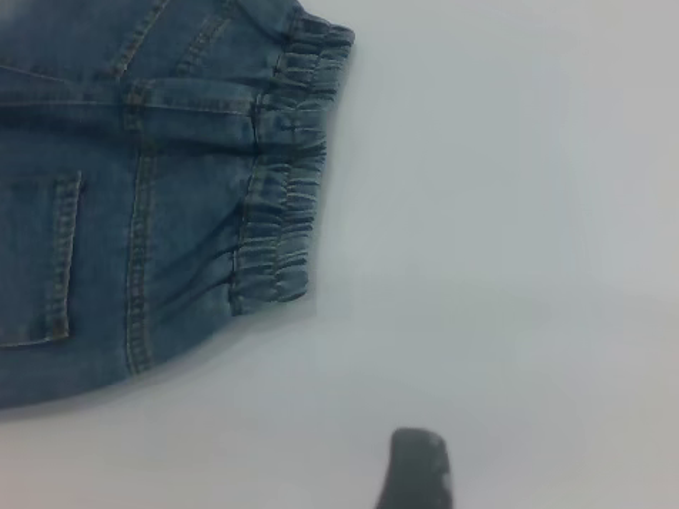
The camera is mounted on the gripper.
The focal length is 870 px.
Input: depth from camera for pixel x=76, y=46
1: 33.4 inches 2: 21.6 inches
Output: 2
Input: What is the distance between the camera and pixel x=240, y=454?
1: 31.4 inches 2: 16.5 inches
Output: 2
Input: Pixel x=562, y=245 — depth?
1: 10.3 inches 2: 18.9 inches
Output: 2
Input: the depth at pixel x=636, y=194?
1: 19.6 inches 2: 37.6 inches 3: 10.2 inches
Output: 1
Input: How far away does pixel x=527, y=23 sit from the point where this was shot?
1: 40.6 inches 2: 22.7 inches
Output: 2
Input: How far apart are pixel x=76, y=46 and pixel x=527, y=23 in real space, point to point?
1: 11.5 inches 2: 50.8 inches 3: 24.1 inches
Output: 1
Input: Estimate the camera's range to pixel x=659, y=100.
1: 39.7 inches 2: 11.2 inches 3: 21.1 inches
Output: 3
